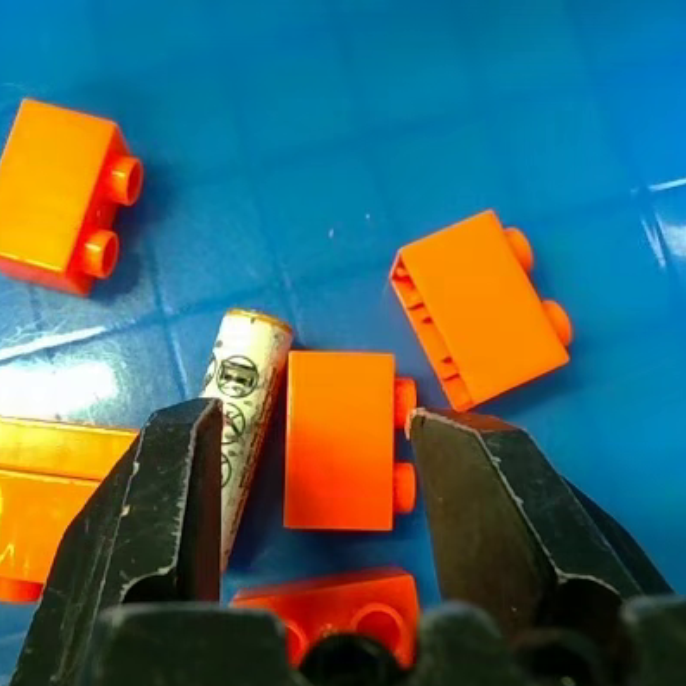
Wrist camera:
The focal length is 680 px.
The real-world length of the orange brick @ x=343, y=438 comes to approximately 0.030 metres.
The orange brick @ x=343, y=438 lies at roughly 0.114 metres from the camera.
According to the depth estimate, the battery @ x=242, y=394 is 0.116 metres from the camera.
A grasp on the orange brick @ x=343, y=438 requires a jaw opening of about 0.018 metres.
